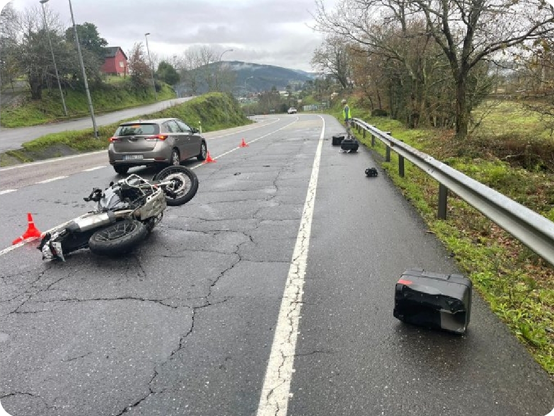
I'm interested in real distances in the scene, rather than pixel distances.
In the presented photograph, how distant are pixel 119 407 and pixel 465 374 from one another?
86.4 inches

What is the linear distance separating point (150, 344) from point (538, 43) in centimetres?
1043

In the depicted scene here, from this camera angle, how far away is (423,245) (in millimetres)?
5070

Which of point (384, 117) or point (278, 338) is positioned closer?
point (278, 338)

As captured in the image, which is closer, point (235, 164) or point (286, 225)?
point (286, 225)

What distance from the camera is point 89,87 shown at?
44.5 meters

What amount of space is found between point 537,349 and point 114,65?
84413 millimetres

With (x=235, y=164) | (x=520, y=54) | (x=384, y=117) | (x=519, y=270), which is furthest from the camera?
(x=384, y=117)

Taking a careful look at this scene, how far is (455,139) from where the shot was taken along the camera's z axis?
13.9 m

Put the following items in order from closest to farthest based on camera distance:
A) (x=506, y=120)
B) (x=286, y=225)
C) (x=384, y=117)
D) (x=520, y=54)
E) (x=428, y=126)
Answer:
(x=286, y=225) → (x=520, y=54) → (x=506, y=120) → (x=428, y=126) → (x=384, y=117)

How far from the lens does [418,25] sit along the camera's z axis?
21298mm

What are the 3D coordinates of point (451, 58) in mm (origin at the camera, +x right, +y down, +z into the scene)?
(5977, -5117, 14055)

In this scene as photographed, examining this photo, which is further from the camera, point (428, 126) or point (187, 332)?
point (428, 126)

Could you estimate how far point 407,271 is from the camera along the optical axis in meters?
3.48

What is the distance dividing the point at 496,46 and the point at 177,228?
11.1 meters

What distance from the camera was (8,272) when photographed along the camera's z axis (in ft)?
15.9

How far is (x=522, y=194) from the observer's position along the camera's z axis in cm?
882

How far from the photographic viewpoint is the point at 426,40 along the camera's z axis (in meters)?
20.4

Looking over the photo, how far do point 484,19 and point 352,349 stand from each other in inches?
522

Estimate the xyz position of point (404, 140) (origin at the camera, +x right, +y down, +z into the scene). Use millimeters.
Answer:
(5362, -2844, 17250)

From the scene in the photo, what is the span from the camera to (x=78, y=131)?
23.8 m

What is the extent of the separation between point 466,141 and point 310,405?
12.8m

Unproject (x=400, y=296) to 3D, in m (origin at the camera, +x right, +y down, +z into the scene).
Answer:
(0.96, 0.69, 3.20)
